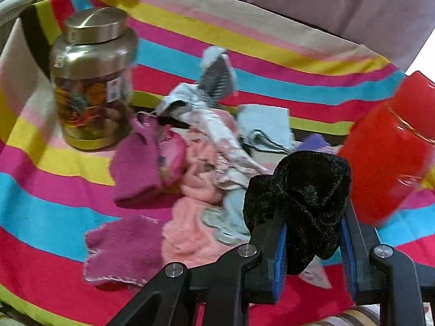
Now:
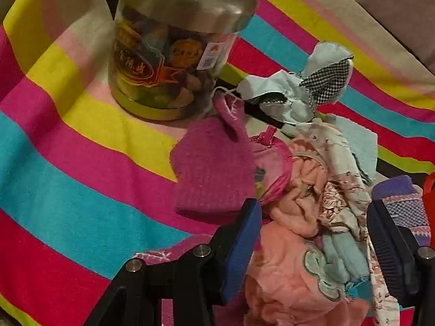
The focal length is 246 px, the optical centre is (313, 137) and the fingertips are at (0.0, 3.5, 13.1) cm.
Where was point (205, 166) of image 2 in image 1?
[127, 168]
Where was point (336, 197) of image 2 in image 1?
[223, 162]
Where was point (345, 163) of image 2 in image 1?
[218, 132]
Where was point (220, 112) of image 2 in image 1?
[135, 128]
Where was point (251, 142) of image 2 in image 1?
[160, 142]
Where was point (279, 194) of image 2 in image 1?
[179, 171]
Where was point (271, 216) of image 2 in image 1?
[182, 192]
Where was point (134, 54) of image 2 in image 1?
[69, 106]
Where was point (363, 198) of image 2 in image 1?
[239, 155]
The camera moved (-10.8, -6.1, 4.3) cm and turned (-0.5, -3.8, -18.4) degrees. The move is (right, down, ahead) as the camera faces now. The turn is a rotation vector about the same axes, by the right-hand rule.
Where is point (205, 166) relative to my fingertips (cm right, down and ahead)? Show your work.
In image 1: (127, 168)
Lens distortion: too large to triangulate
Depth ≈ 20.0 cm
Right of the camera ≈ -9.5 cm
Down from the camera ≈ 2.6 cm
Offset = (right, down, depth) - fingertips = (-9.5, 2.6, 20.0) - (0.0, 3.5, 13.1) = (-9.5, -0.9, 6.9) cm
Would closing now pinch that exact spot? no
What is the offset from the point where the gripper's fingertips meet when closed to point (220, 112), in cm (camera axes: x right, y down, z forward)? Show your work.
In image 1: (135, 128)
Lens distortion: too large to triangulate
Depth ≈ 22.7 cm
Right of the camera ≈ -9.1 cm
Down from the camera ≈ -2.4 cm
Offset = (right, down, depth) - fingertips = (-9.1, -2.4, 22.7) - (0.0, 3.5, 13.1) = (-9.1, -5.9, 9.6) cm
Would closing now pinch that exact spot? no
